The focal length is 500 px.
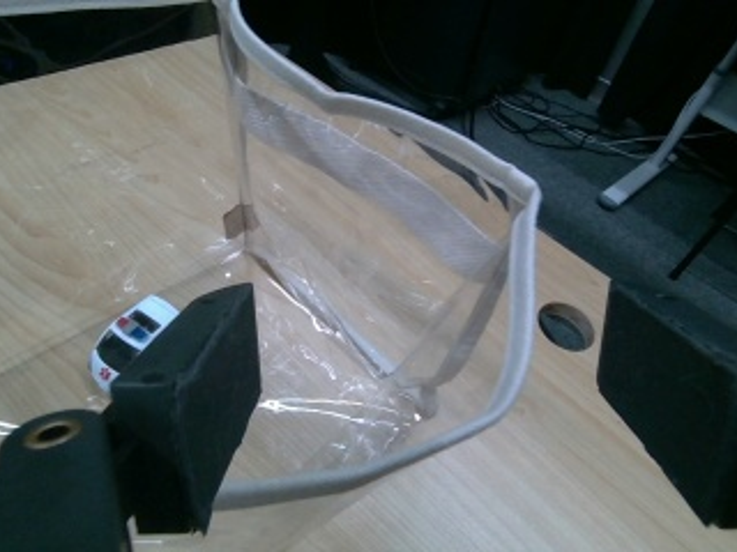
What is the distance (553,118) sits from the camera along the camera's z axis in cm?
182.3

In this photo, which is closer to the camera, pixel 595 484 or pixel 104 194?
pixel 595 484

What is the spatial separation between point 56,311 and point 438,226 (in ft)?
0.90

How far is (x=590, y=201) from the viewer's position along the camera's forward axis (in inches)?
60.30

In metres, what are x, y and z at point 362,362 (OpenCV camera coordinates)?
(-0.004, 0.061, 0.355)

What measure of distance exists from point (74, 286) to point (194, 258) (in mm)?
83

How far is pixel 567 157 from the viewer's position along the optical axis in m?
1.67

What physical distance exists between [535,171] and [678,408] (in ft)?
5.37

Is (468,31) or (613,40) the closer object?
(468,31)

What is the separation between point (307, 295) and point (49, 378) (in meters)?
0.17

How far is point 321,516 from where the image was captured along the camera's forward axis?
287 millimetres

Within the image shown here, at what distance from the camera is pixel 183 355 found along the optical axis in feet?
0.23

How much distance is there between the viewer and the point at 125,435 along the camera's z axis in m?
0.07

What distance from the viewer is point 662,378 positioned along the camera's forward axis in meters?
0.08

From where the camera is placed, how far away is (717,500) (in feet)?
0.22

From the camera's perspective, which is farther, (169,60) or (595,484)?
(169,60)

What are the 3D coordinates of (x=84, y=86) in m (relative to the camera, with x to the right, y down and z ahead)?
(-0.288, -0.193, 0.515)
